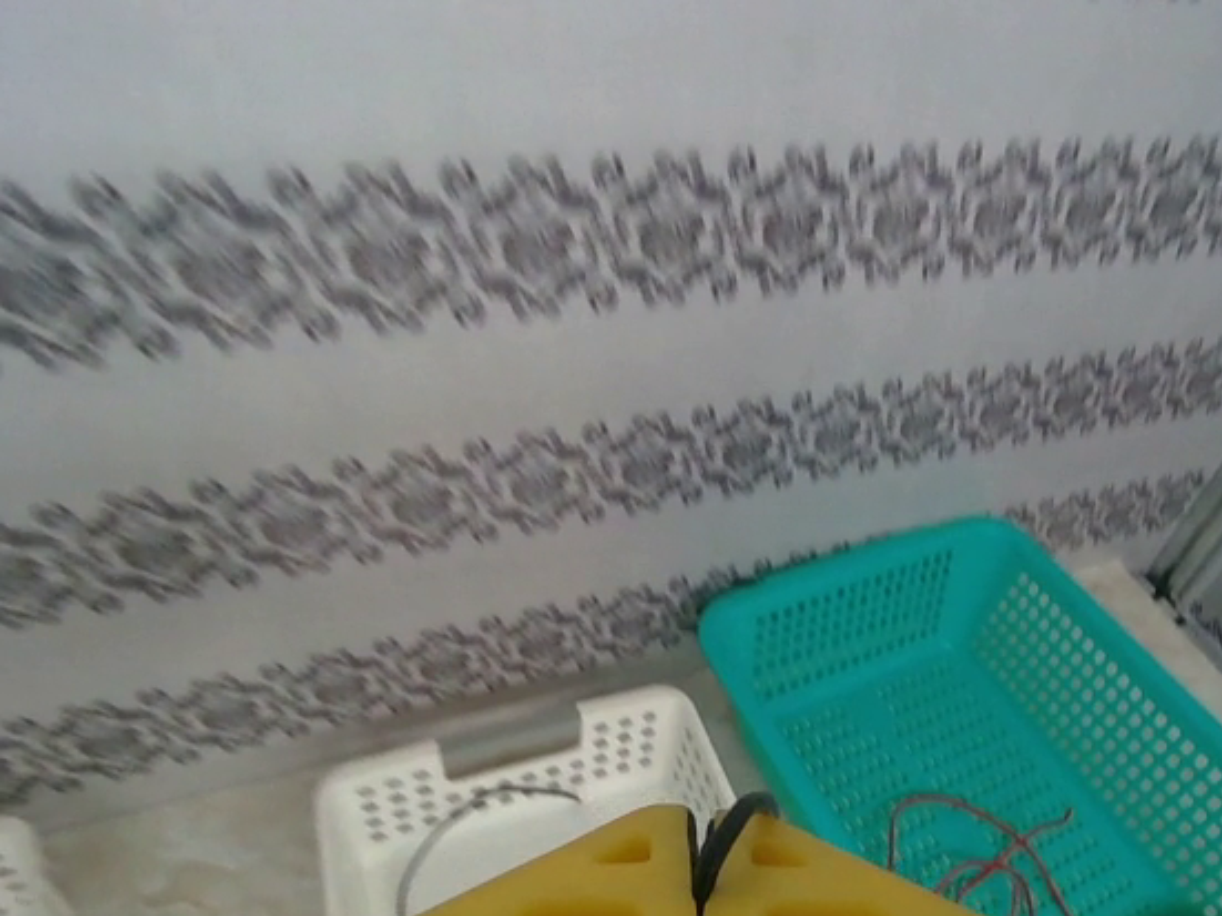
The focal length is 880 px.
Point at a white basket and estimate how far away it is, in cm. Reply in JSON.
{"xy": [644, 755], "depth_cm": 54.0}
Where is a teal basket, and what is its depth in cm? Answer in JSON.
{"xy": [934, 659], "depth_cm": 65.7}
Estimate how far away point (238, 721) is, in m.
0.494
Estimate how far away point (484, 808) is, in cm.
51.7
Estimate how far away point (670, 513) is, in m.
0.507
